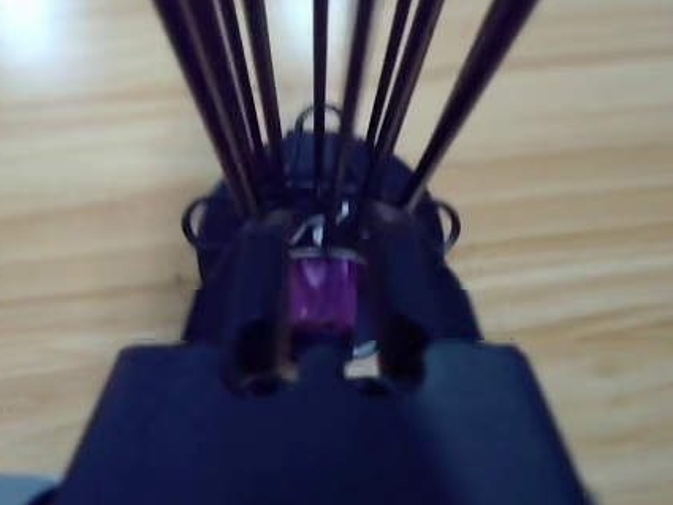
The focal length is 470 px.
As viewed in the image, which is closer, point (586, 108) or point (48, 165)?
point (48, 165)

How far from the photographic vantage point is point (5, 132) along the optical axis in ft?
0.73

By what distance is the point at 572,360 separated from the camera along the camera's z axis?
21.4 cm

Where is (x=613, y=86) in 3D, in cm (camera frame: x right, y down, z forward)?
(15.2, -9.1, 25.9)

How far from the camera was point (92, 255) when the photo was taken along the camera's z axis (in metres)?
0.21

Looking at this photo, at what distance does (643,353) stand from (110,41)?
303mm

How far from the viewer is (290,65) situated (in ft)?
0.81

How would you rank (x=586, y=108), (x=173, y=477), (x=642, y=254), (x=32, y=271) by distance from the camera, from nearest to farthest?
(x=173, y=477) → (x=32, y=271) → (x=642, y=254) → (x=586, y=108)

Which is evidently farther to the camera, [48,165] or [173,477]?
[48,165]

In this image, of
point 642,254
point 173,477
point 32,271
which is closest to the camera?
point 173,477

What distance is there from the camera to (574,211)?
23.6cm

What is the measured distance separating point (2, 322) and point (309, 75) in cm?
18.5

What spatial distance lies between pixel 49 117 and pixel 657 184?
12.13 inches

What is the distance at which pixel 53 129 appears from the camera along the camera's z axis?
224 mm

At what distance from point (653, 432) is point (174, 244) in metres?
0.23

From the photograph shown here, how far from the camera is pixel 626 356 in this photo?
0.712ft

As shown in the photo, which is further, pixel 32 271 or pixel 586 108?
pixel 586 108

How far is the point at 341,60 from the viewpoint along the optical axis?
24.9cm

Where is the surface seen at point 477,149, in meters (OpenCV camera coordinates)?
(0.072, -0.053, 0.241)

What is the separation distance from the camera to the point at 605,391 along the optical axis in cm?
21.2

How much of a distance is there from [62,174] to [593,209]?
0.847ft

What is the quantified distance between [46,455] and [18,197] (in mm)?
115

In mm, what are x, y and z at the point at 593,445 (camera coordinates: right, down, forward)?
(108, 82, 205)
